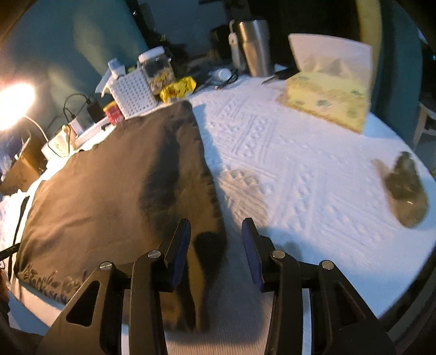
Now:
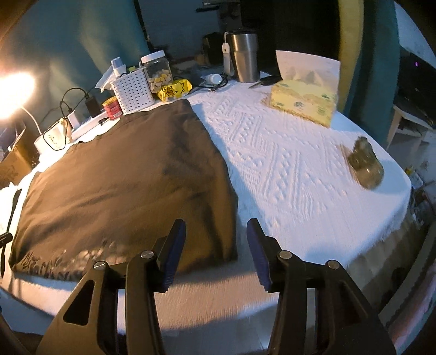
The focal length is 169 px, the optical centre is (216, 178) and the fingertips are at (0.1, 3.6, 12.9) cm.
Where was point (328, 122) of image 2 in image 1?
[360, 126]
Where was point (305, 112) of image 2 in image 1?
[330, 113]
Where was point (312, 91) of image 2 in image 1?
[339, 85]
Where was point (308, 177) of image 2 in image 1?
[333, 212]
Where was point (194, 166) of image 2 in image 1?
[181, 186]
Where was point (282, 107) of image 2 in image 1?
[302, 106]
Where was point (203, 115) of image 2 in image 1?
[204, 119]
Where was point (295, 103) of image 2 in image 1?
[317, 101]
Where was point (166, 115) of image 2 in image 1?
[160, 120]
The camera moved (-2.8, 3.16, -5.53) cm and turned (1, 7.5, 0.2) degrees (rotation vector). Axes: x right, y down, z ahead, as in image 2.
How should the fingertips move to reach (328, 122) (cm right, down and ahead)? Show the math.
In image 1: (360, 126)
Lens distortion: too large to triangulate
Depth ≈ 22.9 cm
Right of the camera ≈ 19.2 cm
Down from the camera ≈ -9.6 cm
Offset = (right, down, depth) − fingertips = (19.2, -9.6, 22.9) − (0.1, 3.6, 12.9) = (19.1, -13.2, 10.0) cm
Between the fingers? no
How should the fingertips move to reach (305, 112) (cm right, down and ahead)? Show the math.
In image 1: (330, 113)
Lens distortion: too large to triangulate
Depth ≈ 25.0 cm
Right of the camera ≈ 15.6 cm
Down from the camera ≈ -11.5 cm
Offset = (right, down, depth) − fingertips = (15.6, -11.5, 25.0) − (0.1, 3.6, 12.9) = (15.5, -15.1, 12.1) cm
Between the fingers? no
